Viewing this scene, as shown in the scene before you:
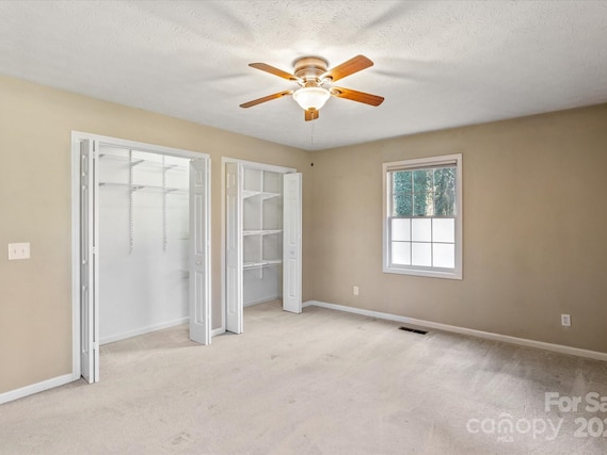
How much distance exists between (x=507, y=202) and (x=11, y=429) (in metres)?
4.76

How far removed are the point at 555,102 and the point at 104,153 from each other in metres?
4.73

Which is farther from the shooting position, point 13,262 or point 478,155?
point 478,155

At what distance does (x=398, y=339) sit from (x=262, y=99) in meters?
3.01

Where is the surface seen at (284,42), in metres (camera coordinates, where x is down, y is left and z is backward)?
(-1.19, 0.12, -2.28)

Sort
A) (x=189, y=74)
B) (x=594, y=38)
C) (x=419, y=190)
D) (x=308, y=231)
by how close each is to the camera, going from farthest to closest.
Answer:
(x=308, y=231)
(x=419, y=190)
(x=189, y=74)
(x=594, y=38)

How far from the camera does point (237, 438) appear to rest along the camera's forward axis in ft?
7.41

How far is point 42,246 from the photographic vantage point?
9.80 ft

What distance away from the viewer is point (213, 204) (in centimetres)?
429

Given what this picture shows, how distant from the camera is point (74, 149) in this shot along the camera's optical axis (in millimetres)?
3161

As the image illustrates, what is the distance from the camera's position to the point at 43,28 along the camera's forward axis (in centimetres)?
214

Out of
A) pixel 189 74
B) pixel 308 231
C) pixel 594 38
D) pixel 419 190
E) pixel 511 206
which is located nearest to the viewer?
pixel 594 38

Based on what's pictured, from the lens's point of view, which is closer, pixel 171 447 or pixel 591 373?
pixel 171 447

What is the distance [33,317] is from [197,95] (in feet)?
7.57

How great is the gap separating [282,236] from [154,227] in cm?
221

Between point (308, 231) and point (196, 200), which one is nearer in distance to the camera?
point (196, 200)

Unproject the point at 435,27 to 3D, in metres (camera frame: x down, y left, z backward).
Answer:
(-1.18, -0.78, -2.06)

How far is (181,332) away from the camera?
445 centimetres

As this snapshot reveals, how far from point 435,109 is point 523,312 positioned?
7.87 ft

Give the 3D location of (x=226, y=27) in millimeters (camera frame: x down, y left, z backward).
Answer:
(-1187, 453, -2114)

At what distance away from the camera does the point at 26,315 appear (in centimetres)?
291

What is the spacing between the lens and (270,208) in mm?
6066

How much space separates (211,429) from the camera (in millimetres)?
2357
